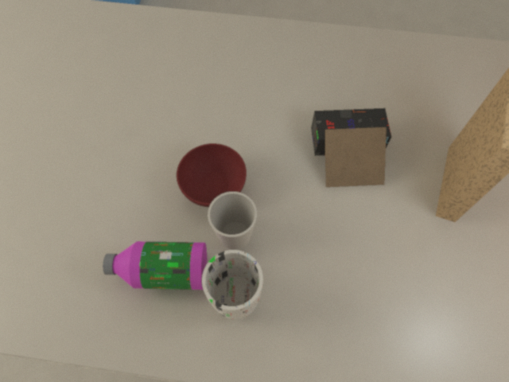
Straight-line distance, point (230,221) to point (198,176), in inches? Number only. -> 3.8
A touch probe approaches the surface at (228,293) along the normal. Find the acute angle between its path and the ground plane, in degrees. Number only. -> 90
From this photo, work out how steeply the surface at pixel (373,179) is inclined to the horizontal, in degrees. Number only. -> 39
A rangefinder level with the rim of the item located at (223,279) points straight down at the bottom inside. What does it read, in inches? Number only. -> 3.6
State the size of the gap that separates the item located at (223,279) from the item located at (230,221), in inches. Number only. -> 0.9
